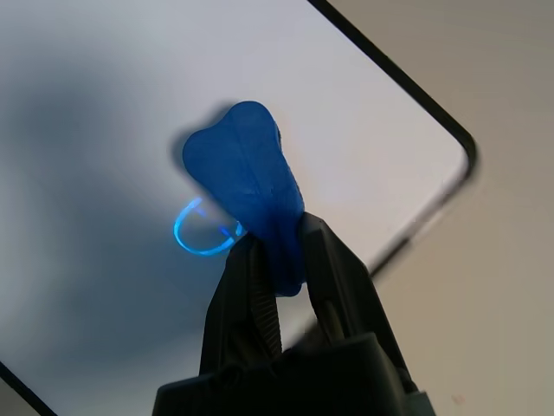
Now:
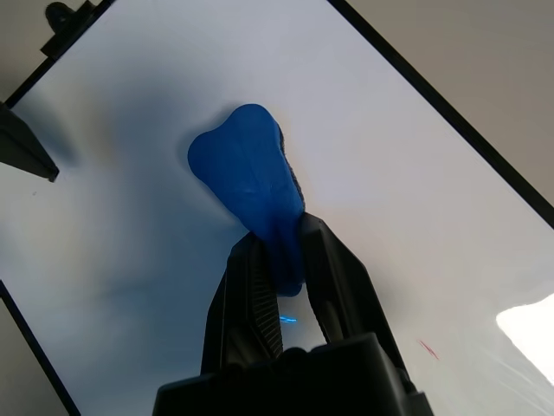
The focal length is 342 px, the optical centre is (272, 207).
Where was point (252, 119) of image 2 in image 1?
moved
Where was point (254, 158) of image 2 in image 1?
moved
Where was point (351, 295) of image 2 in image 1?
on the gripper
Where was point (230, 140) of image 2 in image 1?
moved
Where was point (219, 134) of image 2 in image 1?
moved
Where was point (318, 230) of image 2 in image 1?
on the gripper
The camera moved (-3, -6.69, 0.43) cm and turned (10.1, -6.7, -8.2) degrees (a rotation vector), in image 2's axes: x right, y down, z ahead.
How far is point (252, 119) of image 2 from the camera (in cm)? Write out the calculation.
Same point in image 1: it moved, so can't triangulate
Depth ≈ 13.3 cm
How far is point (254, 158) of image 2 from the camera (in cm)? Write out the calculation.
Same point in image 1: it moved, so can't triangulate
Depth ≈ 13.2 cm
